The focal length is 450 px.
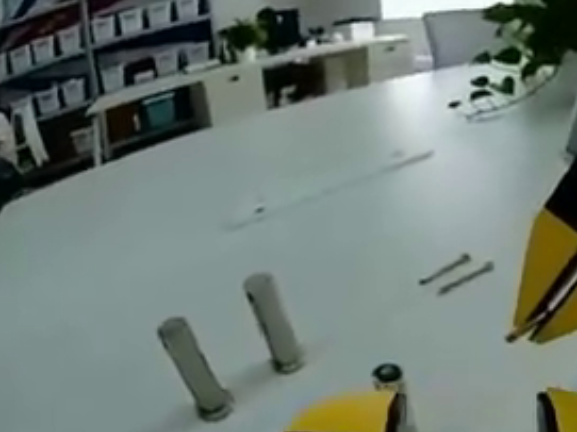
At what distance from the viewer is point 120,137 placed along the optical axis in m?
4.530

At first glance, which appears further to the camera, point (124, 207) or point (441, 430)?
point (124, 207)

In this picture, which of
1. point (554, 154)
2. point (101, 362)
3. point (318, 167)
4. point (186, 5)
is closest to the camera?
point (101, 362)

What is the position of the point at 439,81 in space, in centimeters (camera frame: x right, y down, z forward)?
(38.5, -35.7, 110.9)

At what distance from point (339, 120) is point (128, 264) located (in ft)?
1.785

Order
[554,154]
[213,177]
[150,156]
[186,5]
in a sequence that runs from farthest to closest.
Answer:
[186,5]
[150,156]
[213,177]
[554,154]

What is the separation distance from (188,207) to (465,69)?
3.350ft

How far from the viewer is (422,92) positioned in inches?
39.52

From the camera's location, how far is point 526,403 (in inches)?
8.06

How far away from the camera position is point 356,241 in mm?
422

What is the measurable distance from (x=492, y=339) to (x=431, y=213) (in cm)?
19.8

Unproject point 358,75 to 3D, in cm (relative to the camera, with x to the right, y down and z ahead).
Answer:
(50.5, -108.0, 335.8)

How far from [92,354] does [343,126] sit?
615mm

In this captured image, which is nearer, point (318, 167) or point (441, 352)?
point (441, 352)

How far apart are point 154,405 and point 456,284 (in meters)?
0.241

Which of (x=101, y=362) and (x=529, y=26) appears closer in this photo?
(x=101, y=362)

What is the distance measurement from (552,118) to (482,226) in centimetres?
41.4

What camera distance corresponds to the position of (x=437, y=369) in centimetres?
25.2

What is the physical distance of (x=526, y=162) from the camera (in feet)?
1.654

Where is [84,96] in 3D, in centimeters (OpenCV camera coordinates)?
(-235.8, -120.2, 453.5)

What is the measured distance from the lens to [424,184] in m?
0.507

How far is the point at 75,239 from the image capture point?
0.605m

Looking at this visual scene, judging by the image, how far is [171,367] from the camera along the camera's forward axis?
12.50 inches
